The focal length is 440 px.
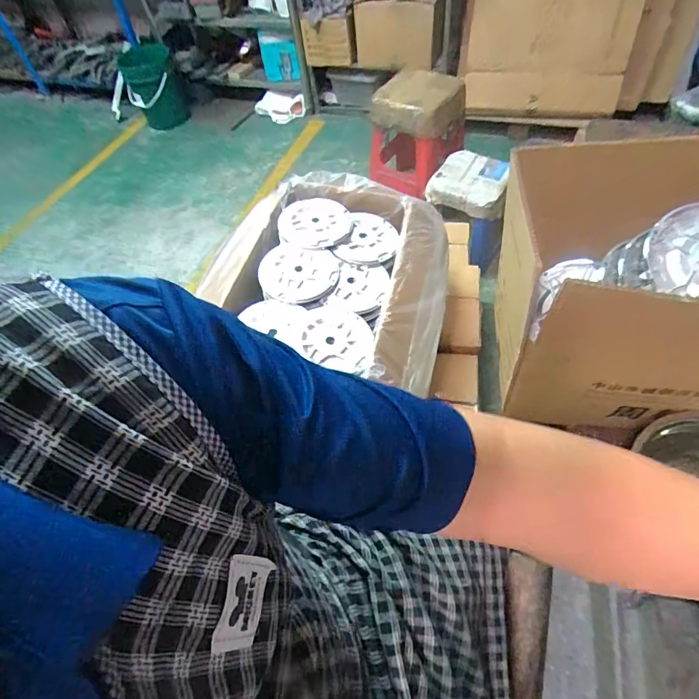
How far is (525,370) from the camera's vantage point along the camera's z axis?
0.595 meters

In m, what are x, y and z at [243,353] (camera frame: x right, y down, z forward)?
(-0.053, 0.002, 0.219)

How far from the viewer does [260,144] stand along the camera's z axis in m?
2.508

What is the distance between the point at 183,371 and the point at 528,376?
1.705 feet

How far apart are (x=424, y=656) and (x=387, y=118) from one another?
5.790 feet

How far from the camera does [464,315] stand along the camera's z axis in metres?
0.954

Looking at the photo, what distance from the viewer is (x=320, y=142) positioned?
234.8cm

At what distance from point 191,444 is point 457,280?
847 mm

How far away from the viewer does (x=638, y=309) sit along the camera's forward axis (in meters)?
0.446

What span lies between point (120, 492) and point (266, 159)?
2600 millimetres

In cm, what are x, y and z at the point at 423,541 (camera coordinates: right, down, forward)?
(9.9, 25.4, 57.3)

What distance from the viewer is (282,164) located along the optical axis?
2292 mm

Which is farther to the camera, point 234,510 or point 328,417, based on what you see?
point 328,417

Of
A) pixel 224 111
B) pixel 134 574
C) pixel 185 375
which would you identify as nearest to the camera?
pixel 134 574

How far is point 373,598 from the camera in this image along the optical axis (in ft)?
1.586

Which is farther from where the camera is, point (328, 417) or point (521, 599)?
point (521, 599)

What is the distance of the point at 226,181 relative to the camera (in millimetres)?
2356

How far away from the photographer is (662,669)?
0.437 meters

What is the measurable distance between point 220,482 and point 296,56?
2866mm

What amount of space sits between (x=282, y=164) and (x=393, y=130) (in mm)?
733

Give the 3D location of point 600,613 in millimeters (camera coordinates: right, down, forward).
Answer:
(299, 314, 510)

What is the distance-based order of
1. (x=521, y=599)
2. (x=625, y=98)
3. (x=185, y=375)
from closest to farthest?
1. (x=185, y=375)
2. (x=521, y=599)
3. (x=625, y=98)

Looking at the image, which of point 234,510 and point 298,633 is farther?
point 298,633
